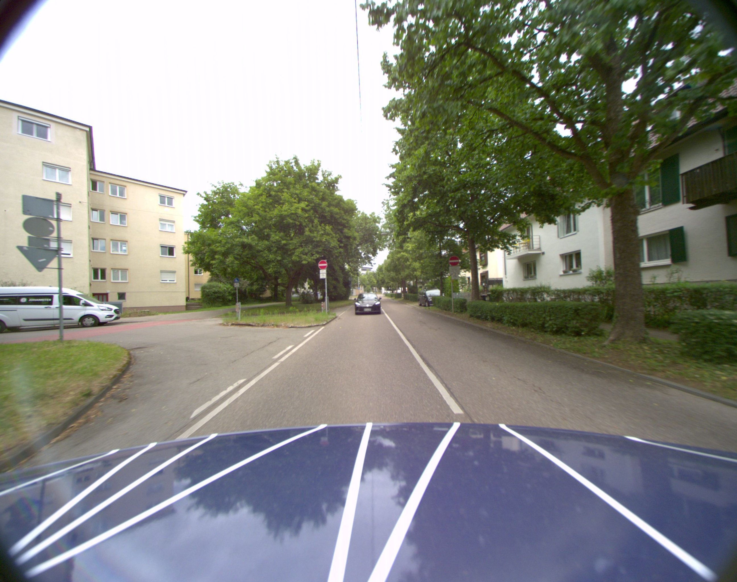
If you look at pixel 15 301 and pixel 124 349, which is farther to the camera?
pixel 15 301

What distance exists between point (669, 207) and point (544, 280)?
798cm

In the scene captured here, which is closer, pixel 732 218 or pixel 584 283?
pixel 732 218

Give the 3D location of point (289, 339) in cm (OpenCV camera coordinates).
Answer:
(-303, 171, 979)

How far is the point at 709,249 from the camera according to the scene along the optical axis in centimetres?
912

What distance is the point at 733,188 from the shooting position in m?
7.60

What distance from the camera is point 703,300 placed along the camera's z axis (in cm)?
728

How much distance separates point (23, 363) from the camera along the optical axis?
5.93 metres

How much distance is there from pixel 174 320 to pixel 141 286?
556 inches

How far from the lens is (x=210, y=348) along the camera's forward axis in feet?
27.8

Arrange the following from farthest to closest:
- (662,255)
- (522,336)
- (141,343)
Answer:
1. (662,255)
2. (141,343)
3. (522,336)

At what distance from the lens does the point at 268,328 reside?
12.6m

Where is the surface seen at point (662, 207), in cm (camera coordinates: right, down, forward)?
(1207, -358, 1069)

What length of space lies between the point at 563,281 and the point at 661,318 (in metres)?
8.38

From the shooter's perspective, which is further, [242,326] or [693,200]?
[242,326]

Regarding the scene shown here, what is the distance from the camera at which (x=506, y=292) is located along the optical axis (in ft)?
58.7

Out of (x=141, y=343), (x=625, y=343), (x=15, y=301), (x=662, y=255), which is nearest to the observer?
(x=625, y=343)

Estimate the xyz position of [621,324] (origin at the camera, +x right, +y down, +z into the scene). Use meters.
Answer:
(5.20, 0.64, 5.34)

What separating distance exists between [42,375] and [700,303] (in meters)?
15.8

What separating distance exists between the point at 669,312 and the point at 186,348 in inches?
605

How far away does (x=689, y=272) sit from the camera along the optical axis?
32.0 ft

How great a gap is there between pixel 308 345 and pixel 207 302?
29.7 metres

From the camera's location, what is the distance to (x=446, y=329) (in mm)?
10578
